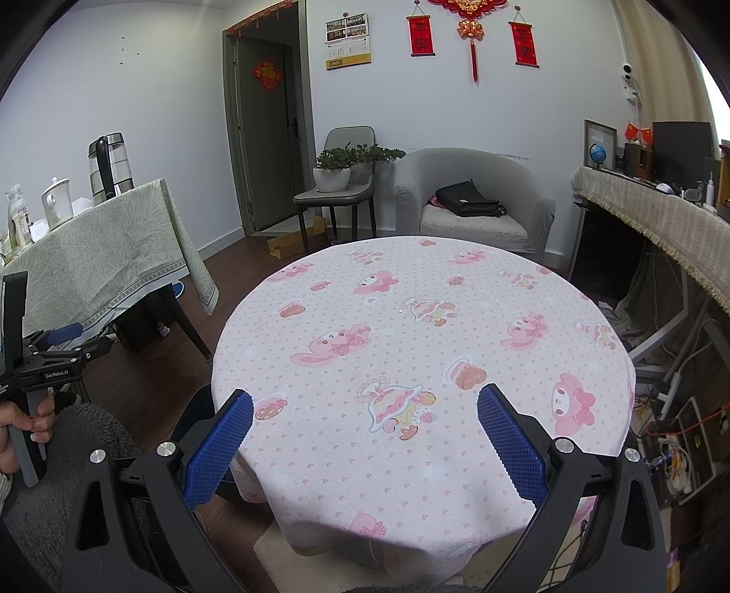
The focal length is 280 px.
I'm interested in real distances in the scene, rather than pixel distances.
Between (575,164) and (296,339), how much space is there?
181.3 cm

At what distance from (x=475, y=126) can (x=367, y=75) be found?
2.462 feet

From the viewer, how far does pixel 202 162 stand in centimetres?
175.8

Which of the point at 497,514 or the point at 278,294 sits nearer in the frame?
the point at 497,514

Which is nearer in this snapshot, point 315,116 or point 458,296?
point 458,296

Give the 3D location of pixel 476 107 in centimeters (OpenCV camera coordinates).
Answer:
(65.4, -116.1, 122.9)

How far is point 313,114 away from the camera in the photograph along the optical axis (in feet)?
5.23

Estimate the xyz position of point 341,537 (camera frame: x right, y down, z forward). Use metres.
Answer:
(-0.015, 0.152, 0.139)

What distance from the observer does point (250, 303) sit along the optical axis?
13.86 inches

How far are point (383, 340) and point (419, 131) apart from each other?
5.358ft

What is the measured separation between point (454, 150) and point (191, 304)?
1769 millimetres

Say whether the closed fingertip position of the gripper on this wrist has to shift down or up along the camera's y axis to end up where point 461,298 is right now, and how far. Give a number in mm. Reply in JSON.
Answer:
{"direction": "up", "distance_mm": 48}

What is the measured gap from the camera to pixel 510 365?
230mm

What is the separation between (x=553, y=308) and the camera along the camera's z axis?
0.985ft

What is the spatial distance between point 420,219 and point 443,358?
98.5cm

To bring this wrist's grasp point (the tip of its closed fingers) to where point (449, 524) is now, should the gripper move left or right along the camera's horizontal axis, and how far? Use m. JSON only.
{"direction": "right", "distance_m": 0.050}

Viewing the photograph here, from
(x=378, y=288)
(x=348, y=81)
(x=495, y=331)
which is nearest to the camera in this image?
(x=495, y=331)

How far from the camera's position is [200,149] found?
67.01 inches

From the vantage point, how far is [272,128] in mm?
2239

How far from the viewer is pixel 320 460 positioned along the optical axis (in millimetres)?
172

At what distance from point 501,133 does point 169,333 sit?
2.14m

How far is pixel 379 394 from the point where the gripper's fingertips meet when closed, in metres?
0.10

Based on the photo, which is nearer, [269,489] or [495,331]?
[269,489]

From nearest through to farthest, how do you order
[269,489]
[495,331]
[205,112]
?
[269,489], [495,331], [205,112]

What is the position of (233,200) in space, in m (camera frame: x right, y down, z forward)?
(-1.175, -0.954, 2.192)

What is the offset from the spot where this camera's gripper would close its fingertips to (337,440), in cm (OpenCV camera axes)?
(-2.0, 5.9, 5.6)

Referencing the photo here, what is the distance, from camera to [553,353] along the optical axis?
234 millimetres
